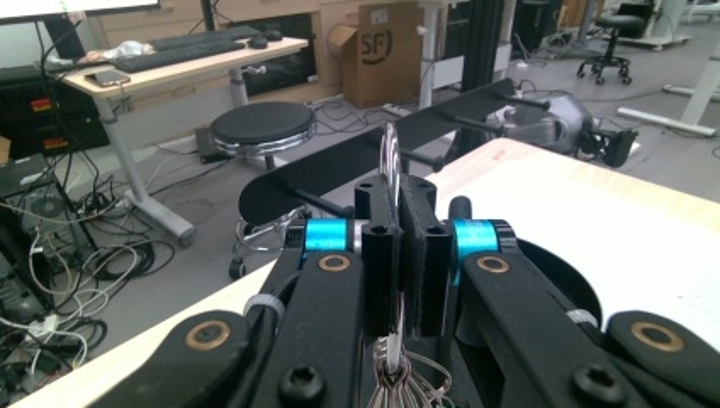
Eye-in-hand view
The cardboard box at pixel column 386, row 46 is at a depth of 242.9 centimeters.
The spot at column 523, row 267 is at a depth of 7.2 centimeters.
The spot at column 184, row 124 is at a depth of 162.6 centimeters.
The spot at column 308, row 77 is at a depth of 269.4 centimeters.
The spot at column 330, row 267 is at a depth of 7.2 centimeters.
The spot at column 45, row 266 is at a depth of 120.7 centimeters.
